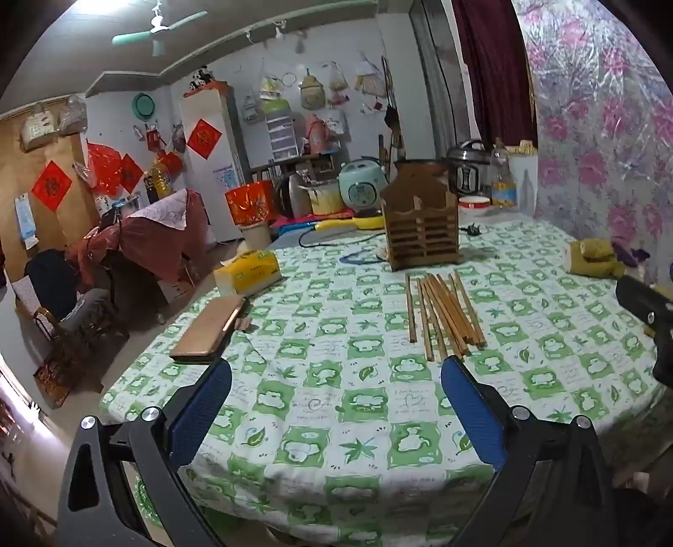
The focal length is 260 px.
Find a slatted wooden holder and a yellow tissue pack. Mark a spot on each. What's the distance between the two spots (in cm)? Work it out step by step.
Slatted wooden holder: pixel (419, 208), depth ≈ 46.7 cm
Yellow tissue pack: pixel (251, 272), depth ≈ 48.9 cm
Offset across the image ≈ 35.0 cm
Depth offset = 48.9 − 46.7 = 2.2 cm
Total distance = √(offset across the image² + depth offset²) = √(35.0² + 2.2²) = 35.1 cm
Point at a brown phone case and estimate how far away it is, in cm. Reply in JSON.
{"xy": [200, 342], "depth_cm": 33.4}
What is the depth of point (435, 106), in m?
1.883
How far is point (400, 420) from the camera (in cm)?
20.1
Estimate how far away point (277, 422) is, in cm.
21.7
